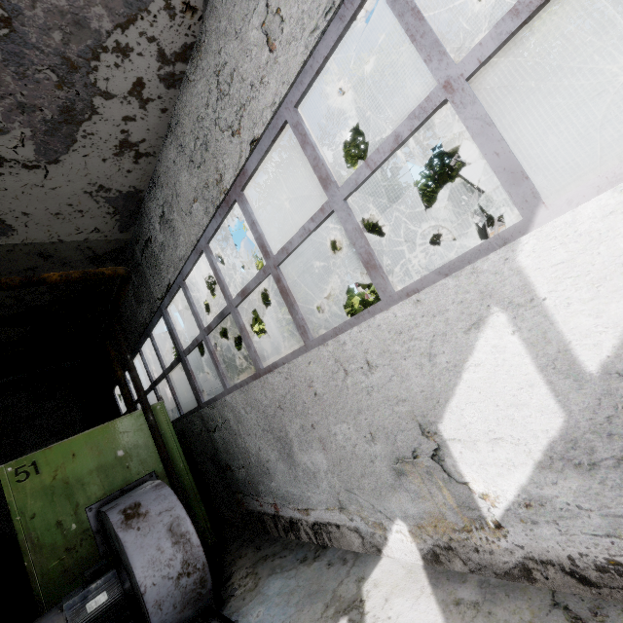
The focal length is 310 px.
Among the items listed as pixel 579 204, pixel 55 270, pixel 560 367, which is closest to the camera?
pixel 579 204

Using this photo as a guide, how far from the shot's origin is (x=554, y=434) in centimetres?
227

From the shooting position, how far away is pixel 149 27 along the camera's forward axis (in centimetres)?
376

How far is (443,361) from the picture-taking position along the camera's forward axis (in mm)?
2723

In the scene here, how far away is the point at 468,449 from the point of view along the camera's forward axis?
2.74m

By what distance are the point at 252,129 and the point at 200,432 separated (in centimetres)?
612

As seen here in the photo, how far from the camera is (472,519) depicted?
9.37ft

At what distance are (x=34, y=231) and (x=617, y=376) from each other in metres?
8.34

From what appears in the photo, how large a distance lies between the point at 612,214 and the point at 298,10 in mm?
3186

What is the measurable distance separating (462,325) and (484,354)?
28cm

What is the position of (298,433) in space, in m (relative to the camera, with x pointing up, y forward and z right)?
(-1.73, 4.42, -0.19)

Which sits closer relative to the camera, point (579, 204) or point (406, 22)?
point (579, 204)

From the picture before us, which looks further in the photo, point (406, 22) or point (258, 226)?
point (258, 226)

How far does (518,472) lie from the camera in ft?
8.18

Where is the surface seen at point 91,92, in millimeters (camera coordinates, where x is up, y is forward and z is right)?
(2897, 4129, -2922)

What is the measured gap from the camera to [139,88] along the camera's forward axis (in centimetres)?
434

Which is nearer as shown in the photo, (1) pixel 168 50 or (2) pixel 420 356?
(2) pixel 420 356

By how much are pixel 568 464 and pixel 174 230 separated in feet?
20.1

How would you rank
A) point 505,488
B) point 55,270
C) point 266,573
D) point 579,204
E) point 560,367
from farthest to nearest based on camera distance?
1. point 55,270
2. point 266,573
3. point 505,488
4. point 560,367
5. point 579,204

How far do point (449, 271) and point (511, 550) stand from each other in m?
2.45

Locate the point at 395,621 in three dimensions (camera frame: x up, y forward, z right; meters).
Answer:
(-2.86, 2.88, 0.78)

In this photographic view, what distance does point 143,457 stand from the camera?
483cm

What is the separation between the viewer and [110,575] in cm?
349
